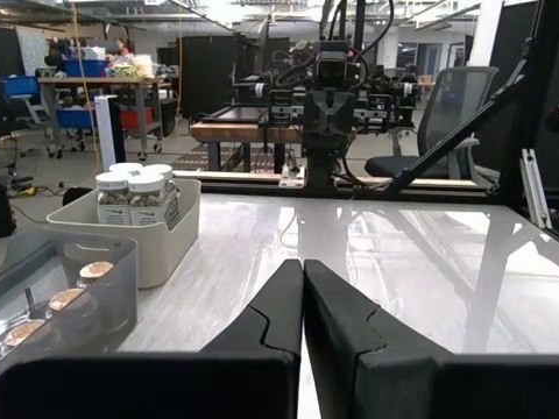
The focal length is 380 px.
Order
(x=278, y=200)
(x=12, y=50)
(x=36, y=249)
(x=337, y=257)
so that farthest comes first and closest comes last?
(x=12, y=50)
(x=278, y=200)
(x=337, y=257)
(x=36, y=249)

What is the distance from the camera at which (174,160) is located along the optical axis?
4429 millimetres

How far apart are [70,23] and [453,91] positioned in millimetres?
4529

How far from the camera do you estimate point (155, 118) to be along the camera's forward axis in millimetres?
4862

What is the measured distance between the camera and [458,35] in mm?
4058

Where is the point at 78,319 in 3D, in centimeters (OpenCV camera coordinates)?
(-15.9, 8.7, 29.1)

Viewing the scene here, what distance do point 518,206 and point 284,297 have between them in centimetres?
75.4

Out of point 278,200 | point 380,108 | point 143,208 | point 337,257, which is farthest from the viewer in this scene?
point 278,200

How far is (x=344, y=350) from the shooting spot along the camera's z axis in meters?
0.067

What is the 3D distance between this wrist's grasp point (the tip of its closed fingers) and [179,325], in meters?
0.298

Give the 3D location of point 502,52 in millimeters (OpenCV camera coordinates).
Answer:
(2071, -1455, 3534)

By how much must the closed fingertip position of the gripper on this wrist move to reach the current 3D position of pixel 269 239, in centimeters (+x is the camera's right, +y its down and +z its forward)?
(-2.3, 2.5, 45.8)

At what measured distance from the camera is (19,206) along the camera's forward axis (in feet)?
10.063

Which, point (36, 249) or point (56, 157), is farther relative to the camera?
point (56, 157)

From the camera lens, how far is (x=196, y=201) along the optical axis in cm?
53.8

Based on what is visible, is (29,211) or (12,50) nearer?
(29,211)

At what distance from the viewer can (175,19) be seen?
15.564 feet

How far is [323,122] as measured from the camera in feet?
1.791

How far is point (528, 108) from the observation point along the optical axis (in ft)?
2.164

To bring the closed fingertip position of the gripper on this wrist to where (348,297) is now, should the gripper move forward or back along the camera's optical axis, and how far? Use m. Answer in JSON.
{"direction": "back", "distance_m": 0.030}

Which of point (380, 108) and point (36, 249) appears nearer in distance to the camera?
point (36, 249)

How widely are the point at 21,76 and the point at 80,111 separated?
692mm

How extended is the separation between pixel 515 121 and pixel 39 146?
17.883 feet

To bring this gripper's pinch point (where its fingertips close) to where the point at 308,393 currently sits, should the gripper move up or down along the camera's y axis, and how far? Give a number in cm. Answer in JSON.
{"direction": "down", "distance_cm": 12.4}

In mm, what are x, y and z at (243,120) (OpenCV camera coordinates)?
(-184, -459, 1947)

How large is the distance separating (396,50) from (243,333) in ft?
15.310

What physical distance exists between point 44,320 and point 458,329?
1.196 ft
